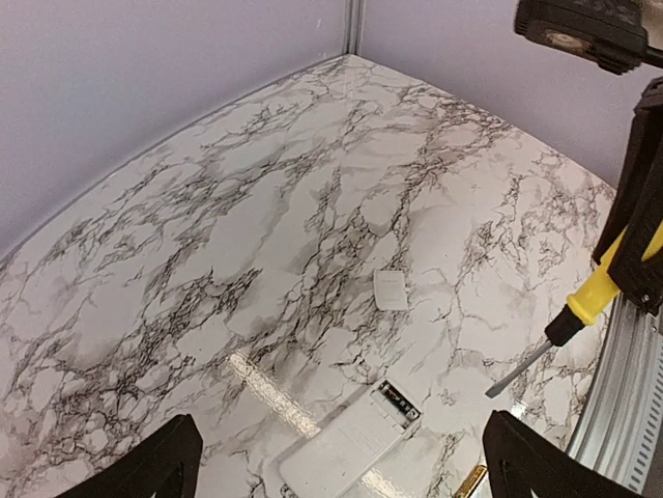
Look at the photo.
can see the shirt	No
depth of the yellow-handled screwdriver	12.9cm
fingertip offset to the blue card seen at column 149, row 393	Not in the image
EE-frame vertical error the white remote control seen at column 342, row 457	16.7cm down
